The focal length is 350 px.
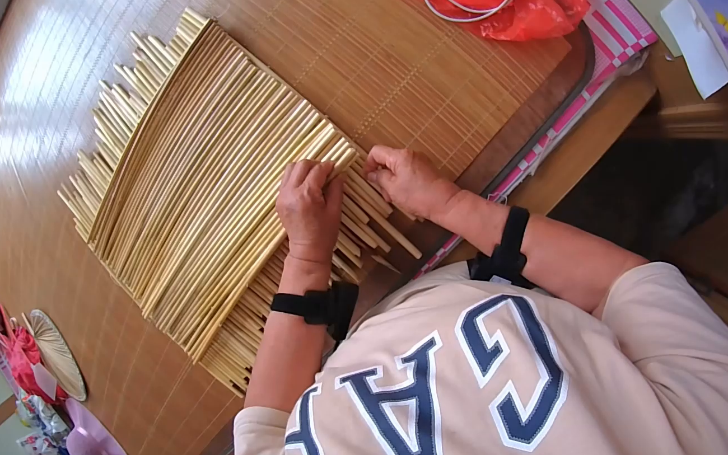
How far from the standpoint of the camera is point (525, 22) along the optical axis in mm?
333

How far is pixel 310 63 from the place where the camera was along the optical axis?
424 millimetres

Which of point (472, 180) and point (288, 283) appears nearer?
point (288, 283)

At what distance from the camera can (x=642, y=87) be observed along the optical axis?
1.180 feet

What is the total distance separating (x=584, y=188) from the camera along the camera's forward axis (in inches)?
46.63

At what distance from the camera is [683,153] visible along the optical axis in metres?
0.889

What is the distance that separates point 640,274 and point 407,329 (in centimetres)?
22.1

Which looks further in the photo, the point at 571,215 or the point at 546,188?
the point at 571,215

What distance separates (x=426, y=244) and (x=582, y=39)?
370 mm

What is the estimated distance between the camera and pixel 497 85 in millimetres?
393

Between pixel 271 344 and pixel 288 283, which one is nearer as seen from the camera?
pixel 271 344

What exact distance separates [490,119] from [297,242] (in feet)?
0.927

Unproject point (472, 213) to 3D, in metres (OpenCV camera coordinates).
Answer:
(0.108, -0.015, 0.335)

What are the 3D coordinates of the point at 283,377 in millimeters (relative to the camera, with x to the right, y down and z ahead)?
(-82, 147, 309)

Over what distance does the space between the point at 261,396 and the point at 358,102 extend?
36.5 centimetres

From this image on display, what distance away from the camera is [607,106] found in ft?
1.247

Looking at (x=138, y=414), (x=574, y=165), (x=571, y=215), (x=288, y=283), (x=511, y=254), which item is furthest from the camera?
(x=571, y=215)

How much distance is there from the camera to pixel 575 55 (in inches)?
14.32

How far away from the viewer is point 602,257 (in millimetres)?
266

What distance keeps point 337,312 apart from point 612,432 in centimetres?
31.8

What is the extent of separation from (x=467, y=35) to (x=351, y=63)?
15.8 cm

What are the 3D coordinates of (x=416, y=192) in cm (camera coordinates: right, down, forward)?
(5.4, -3.7, 35.7)

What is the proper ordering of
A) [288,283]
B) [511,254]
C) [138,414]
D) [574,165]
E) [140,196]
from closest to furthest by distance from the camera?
[511,254] → [288,283] → [574,165] → [140,196] → [138,414]
